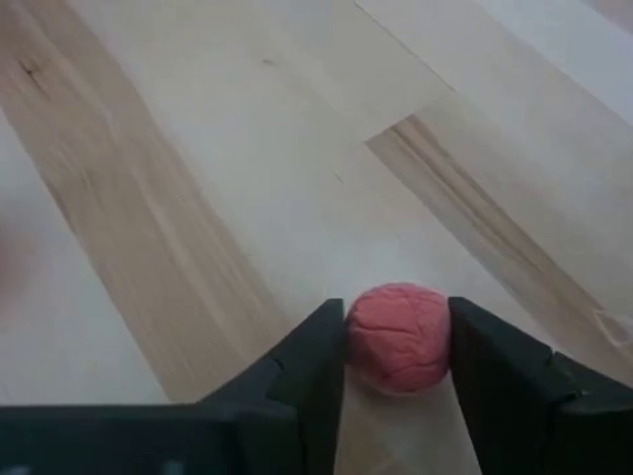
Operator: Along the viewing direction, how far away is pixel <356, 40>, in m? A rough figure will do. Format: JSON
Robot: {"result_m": 0.17}
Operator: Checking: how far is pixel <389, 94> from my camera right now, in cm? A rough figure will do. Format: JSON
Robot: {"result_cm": 15}
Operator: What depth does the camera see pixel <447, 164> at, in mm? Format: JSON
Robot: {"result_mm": 139}
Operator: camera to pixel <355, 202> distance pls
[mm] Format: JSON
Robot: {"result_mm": 132}
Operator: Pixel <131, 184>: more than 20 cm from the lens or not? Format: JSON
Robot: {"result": false}
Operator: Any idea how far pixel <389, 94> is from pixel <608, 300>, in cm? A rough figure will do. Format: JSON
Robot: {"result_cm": 10}
